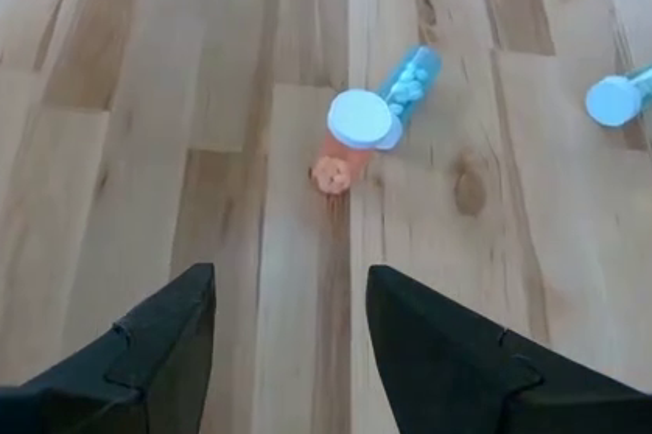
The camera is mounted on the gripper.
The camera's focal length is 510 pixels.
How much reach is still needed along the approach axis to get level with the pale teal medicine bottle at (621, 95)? 186 millimeters
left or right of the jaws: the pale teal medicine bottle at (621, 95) right
